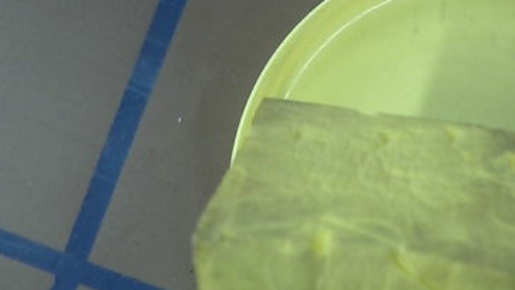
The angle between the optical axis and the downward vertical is 9 deg.
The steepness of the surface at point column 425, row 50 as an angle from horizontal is 2 deg.
